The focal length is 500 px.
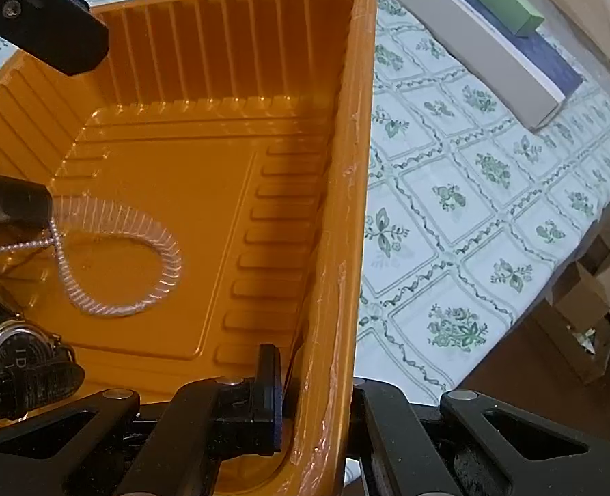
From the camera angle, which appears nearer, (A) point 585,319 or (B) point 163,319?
(B) point 163,319

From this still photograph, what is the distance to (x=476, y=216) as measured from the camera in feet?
1.43

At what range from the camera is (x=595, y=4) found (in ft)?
3.98

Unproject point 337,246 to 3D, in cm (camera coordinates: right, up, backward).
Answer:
(0.8, 0.0, -12.6)

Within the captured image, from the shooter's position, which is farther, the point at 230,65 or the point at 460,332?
the point at 460,332

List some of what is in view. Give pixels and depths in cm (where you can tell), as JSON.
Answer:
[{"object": "silvery coiled chain", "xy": [124, 255]}, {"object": "ribbed orange plastic tray", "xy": [220, 173], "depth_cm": 25.8}, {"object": "black leather-strap watch", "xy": [8, 372]}]

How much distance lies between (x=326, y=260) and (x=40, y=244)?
6.72 inches

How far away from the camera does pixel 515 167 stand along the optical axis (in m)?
0.52

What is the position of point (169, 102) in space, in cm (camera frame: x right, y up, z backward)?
(-8.4, 9.0, -30.0)

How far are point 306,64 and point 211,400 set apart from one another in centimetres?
22.9

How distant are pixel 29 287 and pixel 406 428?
0.20 meters

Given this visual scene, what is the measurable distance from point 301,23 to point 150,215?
0.432 ft

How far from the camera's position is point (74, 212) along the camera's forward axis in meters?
0.25

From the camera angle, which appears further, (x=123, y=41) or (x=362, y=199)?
(x=123, y=41)

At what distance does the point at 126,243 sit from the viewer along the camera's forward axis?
233mm

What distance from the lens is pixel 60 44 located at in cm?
14.6

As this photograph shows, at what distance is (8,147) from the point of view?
0.787ft

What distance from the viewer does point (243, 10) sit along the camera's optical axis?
0.26 metres
